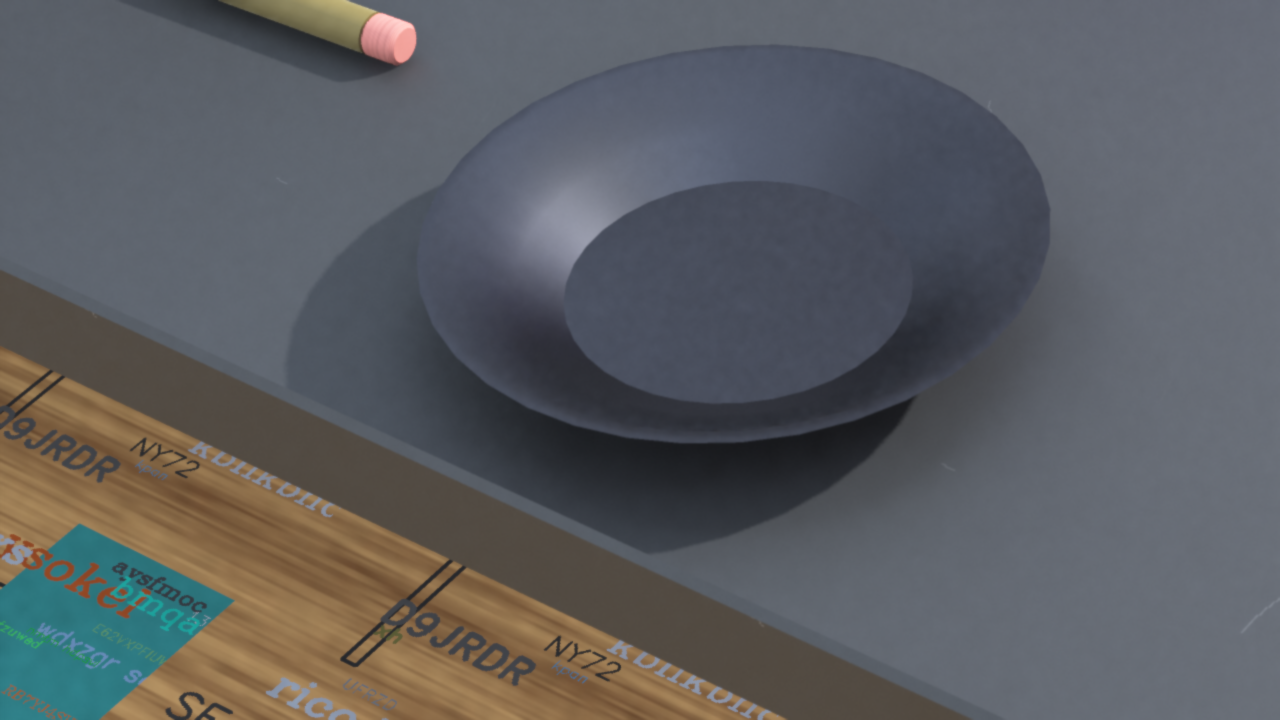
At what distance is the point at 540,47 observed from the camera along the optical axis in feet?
3.63

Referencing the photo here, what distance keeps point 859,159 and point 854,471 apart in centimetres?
9.7

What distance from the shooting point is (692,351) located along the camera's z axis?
100.8 centimetres

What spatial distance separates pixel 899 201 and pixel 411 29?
13.8cm

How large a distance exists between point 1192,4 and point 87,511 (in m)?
0.98

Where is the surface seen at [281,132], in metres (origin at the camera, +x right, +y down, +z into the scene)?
(-0.085, -0.054, 1.090)

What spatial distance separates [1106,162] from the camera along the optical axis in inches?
41.44

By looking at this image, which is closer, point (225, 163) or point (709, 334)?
point (709, 334)

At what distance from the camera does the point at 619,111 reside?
1.06 meters

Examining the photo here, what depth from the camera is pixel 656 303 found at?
1022 mm

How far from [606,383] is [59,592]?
0.99 m

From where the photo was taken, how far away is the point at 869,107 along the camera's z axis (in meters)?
1.05

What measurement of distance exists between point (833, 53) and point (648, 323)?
0.09 meters

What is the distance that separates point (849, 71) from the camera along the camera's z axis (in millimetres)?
1057

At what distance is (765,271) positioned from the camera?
1027mm

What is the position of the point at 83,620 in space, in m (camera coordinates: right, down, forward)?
(-0.235, 0.110, 1.941)

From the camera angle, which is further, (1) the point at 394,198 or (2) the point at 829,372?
(1) the point at 394,198

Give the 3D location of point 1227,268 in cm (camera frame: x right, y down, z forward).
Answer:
(13.0, -2.0, 102.0)

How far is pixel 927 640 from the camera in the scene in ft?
3.08

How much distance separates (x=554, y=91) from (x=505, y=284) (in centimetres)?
8.6
